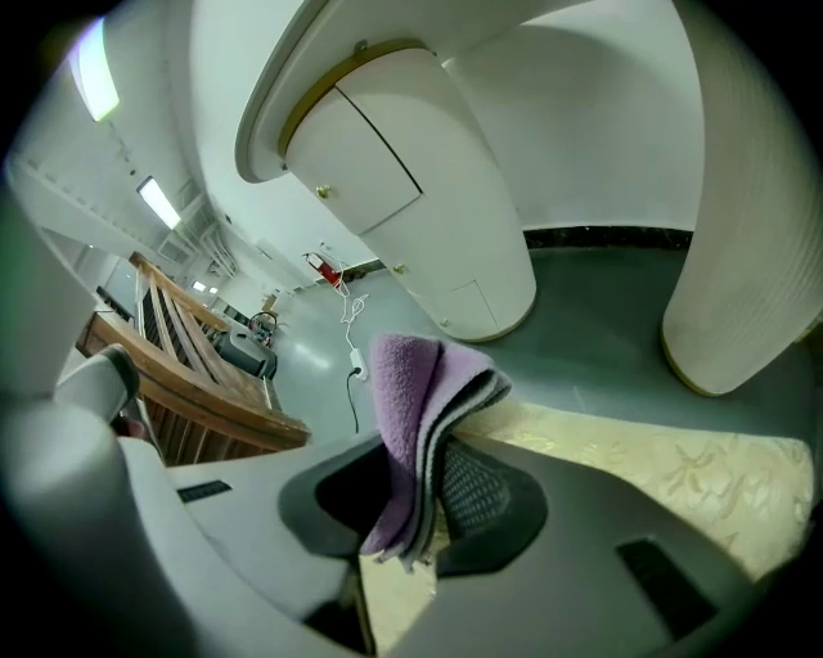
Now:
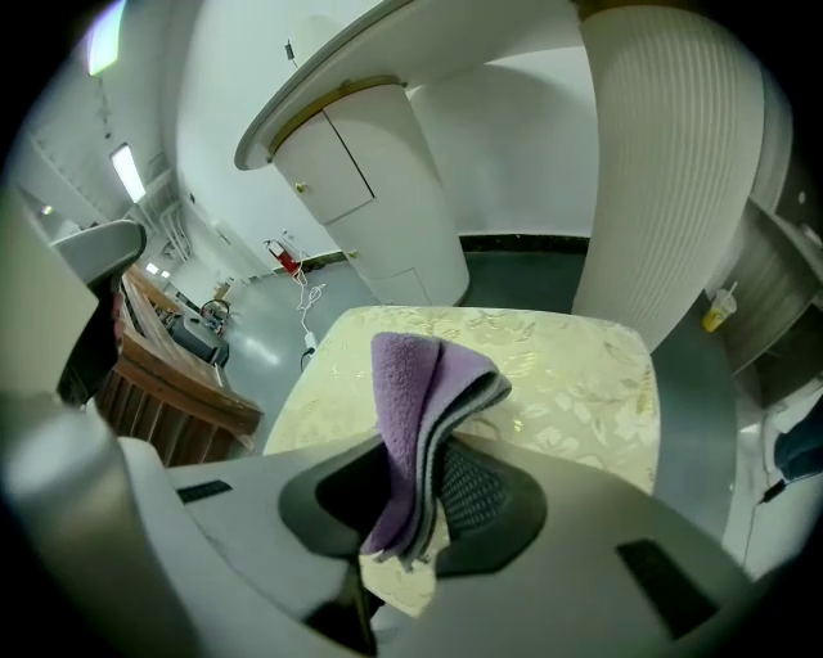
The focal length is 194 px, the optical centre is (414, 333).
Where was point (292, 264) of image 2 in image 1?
[333, 274]
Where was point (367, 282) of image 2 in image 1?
[417, 298]
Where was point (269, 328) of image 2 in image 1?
[314, 341]
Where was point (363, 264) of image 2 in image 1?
[411, 279]
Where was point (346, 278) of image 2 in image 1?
[391, 287]
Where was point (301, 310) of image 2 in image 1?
[345, 323]
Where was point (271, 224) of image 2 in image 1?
[308, 237]
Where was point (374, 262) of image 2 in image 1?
[426, 277]
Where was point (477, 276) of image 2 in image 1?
[543, 281]
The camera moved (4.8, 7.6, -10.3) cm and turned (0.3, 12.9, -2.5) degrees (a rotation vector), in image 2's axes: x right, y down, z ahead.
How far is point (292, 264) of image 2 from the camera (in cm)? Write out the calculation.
Match in image 1: (333, 274)
Lens distortion: too large to triangulate
Depth by eye ~ 176.0 cm
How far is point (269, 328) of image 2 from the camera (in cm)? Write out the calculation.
Match in image 1: (314, 341)
Lens distortion: too large to triangulate
Depth by eye ~ 141.7 cm
